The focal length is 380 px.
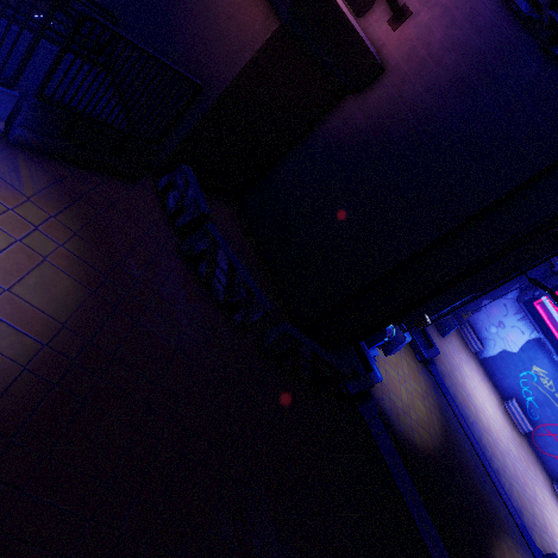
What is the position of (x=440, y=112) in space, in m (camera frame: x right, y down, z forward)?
(3.86, -3.92, 8.80)

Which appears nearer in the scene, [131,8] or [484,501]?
[131,8]

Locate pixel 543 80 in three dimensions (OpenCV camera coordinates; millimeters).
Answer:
(5522, -4128, 7555)

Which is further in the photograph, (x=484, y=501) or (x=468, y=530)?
(x=484, y=501)

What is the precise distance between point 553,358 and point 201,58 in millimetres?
26823

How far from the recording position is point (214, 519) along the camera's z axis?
6144 millimetres

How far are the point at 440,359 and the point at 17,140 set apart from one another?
1910 cm

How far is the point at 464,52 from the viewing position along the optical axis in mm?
8551

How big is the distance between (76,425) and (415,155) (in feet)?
28.6

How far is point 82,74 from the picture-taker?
35.0ft

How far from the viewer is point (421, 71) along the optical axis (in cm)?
914

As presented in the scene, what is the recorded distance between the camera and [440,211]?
866 centimetres

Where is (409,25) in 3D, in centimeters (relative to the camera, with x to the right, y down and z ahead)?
(329, -625, 939)

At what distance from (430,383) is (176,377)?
12948 mm

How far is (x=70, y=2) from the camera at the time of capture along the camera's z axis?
43.2ft

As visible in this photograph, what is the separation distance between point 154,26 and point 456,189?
874cm

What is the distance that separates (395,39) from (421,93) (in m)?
1.69

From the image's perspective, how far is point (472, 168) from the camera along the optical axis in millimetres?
8287

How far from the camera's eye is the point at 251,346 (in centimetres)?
916

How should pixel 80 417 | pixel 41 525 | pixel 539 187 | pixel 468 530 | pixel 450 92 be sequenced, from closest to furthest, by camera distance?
pixel 41 525, pixel 80 417, pixel 539 187, pixel 450 92, pixel 468 530

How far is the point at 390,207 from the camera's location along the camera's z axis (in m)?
9.42

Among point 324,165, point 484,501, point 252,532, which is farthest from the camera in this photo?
point 484,501
